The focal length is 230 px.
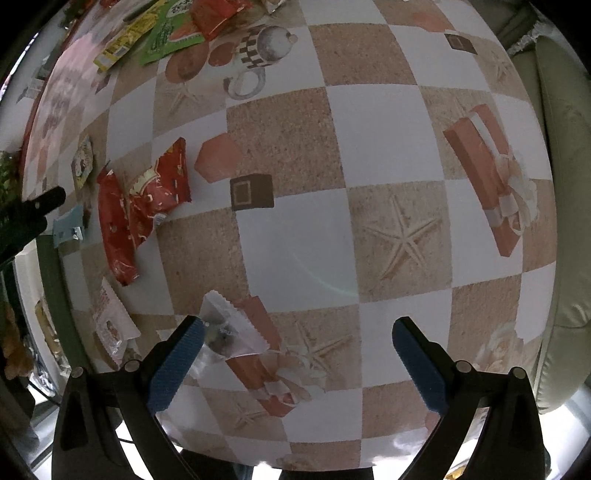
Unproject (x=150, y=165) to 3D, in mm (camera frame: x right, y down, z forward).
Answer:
(-171, -101, 212)

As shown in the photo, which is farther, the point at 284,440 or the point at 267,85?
the point at 284,440

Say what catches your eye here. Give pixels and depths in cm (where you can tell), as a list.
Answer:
- checkered tablecloth (369,122): 17.9 cm
- clear packet (228,330)
- white-and-pink packet (110,323): 23.5 cm
- beige sofa (565,184)

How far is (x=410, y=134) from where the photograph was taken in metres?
0.175

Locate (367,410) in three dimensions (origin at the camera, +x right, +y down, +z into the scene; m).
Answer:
(0.087, 0.197, 0.225)

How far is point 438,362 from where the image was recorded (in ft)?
0.211

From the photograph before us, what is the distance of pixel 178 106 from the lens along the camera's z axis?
0.650ft

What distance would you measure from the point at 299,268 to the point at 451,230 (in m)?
0.152

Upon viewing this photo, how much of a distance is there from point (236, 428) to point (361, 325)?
24.9 cm

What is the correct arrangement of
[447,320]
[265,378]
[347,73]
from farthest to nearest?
1. [265,378]
2. [447,320]
3. [347,73]

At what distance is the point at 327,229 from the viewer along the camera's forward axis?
0.651 feet

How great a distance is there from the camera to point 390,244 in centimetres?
19.3

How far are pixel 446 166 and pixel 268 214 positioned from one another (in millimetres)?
179

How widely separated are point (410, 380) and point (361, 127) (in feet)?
0.897

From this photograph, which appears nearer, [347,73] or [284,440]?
[347,73]

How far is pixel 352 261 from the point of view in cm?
20.0

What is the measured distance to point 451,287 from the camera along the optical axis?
7.51 inches

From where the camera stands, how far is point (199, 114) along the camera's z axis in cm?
19.7
